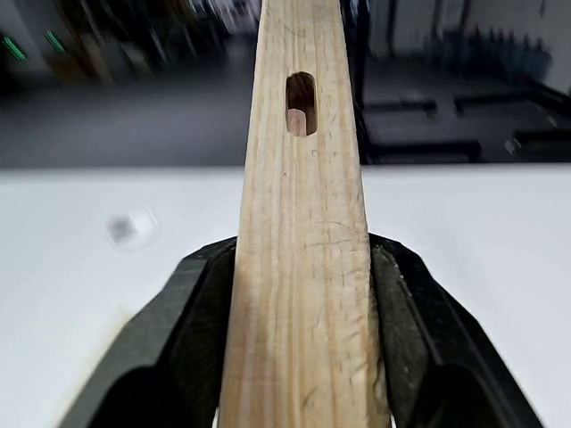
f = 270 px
the point at 275,348 camera depth = 7.0cm.
the point at 282,206 distance to camera = 8.9cm.
the point at 389,355 camera distance = 6.4cm.
depth diff the point at 269,163 - the point at 237,369 = 2.8cm.
